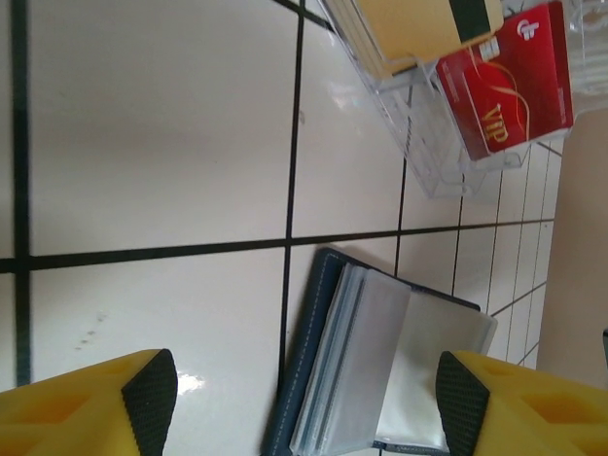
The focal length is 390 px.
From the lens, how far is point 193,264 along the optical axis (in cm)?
13.8

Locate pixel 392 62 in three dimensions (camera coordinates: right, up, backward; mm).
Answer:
(44, 82, -190)

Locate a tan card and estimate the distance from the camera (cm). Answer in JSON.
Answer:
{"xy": [419, 21], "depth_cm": 17.0}

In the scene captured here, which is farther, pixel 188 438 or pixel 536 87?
pixel 536 87

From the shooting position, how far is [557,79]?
20.6 centimetres

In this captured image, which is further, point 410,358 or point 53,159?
point 410,358

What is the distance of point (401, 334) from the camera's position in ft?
0.773

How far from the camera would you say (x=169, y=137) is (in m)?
0.126

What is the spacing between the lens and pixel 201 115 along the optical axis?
0.134 m

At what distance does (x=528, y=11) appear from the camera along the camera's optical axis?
18.1cm

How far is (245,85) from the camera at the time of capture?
0.481ft

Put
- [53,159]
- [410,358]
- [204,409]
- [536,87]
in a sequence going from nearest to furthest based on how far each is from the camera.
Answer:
[53,159] < [204,409] < [536,87] < [410,358]

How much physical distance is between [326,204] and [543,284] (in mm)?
553

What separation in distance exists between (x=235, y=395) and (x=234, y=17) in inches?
5.84

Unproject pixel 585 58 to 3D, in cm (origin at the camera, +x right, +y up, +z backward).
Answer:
(15.0, 9.1, -20.5)

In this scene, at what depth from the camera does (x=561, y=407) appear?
0.230 ft

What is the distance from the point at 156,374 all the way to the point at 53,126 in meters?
0.071

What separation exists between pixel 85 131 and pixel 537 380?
4.95 inches
